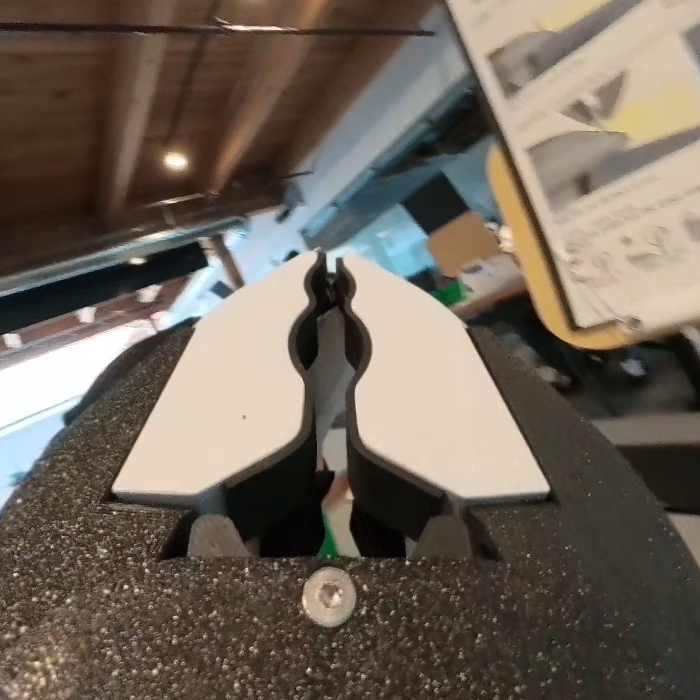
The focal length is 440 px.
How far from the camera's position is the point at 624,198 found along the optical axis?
0.362 meters

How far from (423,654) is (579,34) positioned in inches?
18.92

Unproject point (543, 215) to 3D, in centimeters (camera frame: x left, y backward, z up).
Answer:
(-18.1, -41.1, 13.0)

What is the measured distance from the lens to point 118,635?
49mm

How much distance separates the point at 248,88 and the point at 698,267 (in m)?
4.568

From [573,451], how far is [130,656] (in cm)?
6.4

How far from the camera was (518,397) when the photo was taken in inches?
3.19

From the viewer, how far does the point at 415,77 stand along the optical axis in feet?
13.492

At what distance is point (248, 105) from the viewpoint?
402.1 centimetres

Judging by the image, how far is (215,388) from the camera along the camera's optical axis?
0.080m

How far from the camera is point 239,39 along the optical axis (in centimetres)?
336.5

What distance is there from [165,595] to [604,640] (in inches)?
1.81

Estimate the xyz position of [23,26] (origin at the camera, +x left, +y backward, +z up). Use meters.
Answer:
(1.613, -1.908, 1.601)

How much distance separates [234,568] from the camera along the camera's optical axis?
0.054 m

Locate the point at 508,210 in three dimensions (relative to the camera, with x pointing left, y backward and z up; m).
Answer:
(-0.159, -0.437, 0.144)

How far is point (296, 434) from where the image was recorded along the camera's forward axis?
0.073 metres

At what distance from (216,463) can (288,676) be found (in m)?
0.029
